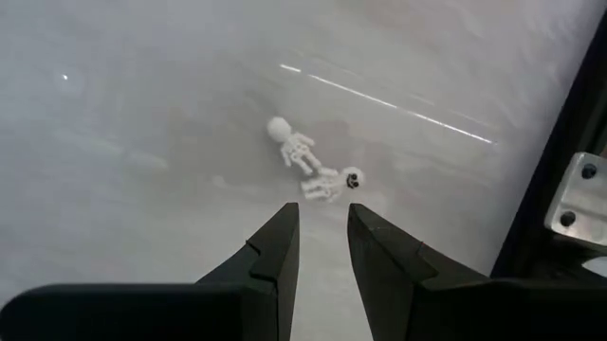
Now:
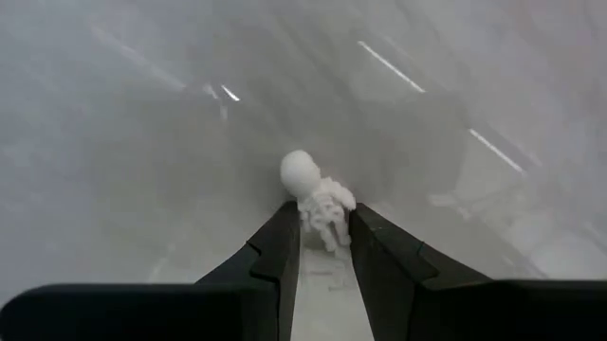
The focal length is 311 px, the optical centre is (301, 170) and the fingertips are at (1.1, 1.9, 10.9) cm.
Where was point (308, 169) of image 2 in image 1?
[285, 126]
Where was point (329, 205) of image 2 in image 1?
[299, 145]
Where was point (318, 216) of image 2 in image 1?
[294, 153]
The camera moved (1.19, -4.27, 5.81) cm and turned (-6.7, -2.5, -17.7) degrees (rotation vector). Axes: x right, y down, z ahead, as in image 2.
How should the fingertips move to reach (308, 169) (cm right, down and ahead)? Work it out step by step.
Same point in image 1: (285, 126)
Lens distortion: small
Corrected for the turn = (285, 126) rotated by (6.7, 2.5, 17.7) degrees = (318, 88)
Parallax in y = 88 - 169 = -81 px
Pixels from centre = 88 - 170 = -82 px
Depth = (focal length * move down - pixels from centre * move ahead) / parallax = (311 * (-4.27) - (-82) * 5.81) / (-81) = (-1327.97 - (-476.42)) / (-81) = -851.55 / (-81) = 10.5 cm
Right of the camera = (x - centre x) * depth / focal length = (308 - 301) * 10.5 / 311 = 0.2 cm
Down from the camera = (y - centre y) * depth / focal length = (169 - 170) * 10.5 / 311 = 0.0 cm
Offset = (right, down, depth) - fingertips = (0.2, 0.0, 10.5) - (1.1, 1.9, 10.9) = (-0.9, -1.9, -0.4) cm
Between the fingers? no
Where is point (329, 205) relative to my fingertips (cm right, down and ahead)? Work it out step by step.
Same point in image 1: (299, 145)
Lens distortion: small
Corrected for the turn = (299, 145) rotated by (6.7, 2.5, 17.7) degrees = (326, 111)
Parallax in y = 111 - 205 = -94 px
Pixels from centre = 111 - 170 = -59 px
Depth = (focal length * move down - pixels from centre * move ahead) / parallax = (311 * (-4.27) - (-59) * 5.81) / (-94) = (-1327.97 - (-342.79)) / (-94) = -985.18 / (-94) = 10.5 cm
Right of the camera = (x - centre x) * depth / focal length = (329 - 301) * 10.5 / 311 = 0.9 cm
Down from the camera = (y - centre y) * depth / focal length = (205 - 170) * 10.5 / 311 = 1.2 cm
Offset = (right, down, depth) - fingertips = (0.9, 1.2, 10.5) - (1.1, 1.9, 10.9) = (-0.2, -0.7, -0.4) cm
Between the fingers? yes
